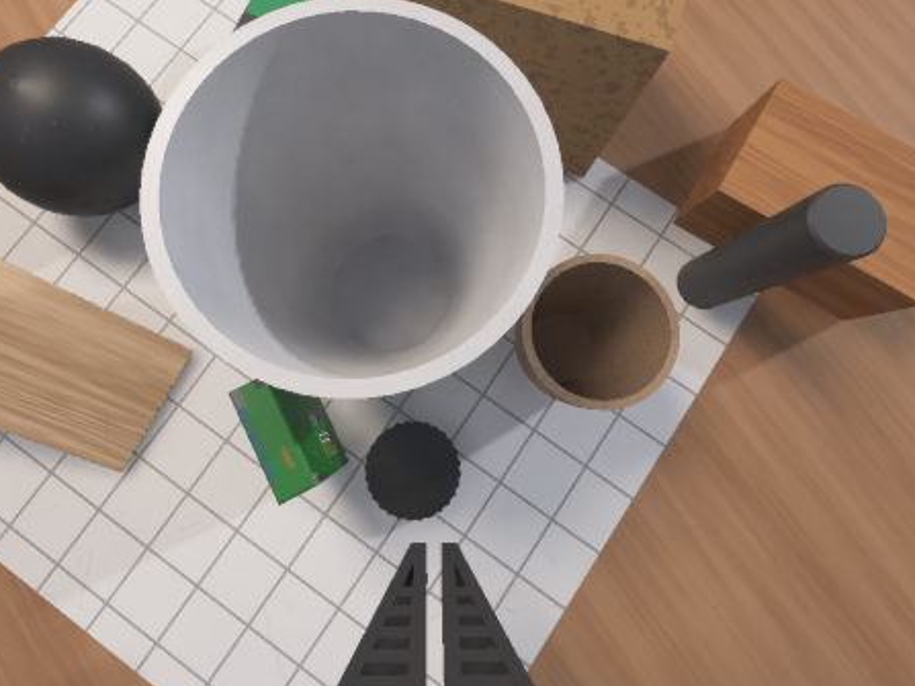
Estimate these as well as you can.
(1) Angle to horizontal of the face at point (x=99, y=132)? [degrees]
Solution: 50
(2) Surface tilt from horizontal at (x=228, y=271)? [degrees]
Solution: 85
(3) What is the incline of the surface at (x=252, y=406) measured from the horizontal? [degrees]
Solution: 0
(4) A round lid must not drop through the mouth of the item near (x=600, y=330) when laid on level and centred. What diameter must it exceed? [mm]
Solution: 45
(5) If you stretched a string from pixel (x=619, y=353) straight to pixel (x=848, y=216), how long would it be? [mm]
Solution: 86
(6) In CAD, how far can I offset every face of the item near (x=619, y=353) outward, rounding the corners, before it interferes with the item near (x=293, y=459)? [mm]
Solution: 74
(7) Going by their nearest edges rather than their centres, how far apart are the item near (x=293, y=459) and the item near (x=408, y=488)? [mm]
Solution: 7
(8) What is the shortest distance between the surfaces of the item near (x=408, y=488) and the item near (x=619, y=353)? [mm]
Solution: 39
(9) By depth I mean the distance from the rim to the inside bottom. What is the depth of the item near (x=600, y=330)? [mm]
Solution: 58
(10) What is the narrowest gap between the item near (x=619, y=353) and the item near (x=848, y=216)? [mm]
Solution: 32
